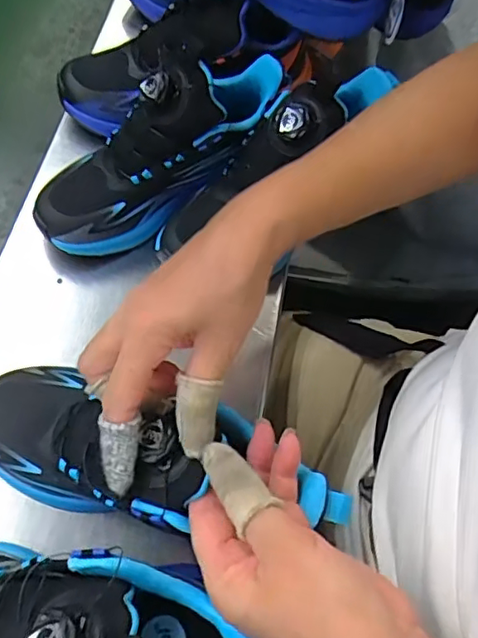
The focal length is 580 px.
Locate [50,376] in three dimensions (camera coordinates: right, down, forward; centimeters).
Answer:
(-12.8, 3.8, 38.7)

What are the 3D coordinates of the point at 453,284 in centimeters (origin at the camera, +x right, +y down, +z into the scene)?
(42.6, -7.3, 119.4)

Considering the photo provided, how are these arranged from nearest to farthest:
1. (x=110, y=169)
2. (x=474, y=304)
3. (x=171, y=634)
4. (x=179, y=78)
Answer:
(x=171, y=634) < (x=179, y=78) < (x=110, y=169) < (x=474, y=304)

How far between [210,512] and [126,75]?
0.373 meters

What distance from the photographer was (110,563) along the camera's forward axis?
29.7 centimetres

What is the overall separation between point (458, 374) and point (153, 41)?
1.227ft

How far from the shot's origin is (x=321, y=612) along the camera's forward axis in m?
0.248

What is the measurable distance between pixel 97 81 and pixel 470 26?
2.463 ft

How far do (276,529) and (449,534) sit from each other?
83 mm

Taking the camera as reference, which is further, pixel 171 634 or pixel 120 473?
pixel 171 634

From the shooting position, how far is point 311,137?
0.412 metres

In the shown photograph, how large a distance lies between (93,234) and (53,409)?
144 mm

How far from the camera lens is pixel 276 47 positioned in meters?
0.485

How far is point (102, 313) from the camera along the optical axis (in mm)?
461

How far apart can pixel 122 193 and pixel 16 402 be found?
174 mm

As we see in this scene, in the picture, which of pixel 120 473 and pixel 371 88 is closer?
pixel 120 473

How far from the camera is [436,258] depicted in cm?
115.9

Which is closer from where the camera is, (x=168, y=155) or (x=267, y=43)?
(x=168, y=155)

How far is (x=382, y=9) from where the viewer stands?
0.441 meters

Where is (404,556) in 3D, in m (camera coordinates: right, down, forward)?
(0.085, 0.122, 0.325)

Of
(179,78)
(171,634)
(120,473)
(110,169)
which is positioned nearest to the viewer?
(120,473)

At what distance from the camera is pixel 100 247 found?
1.486 ft

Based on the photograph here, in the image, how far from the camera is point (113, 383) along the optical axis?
0.297 m
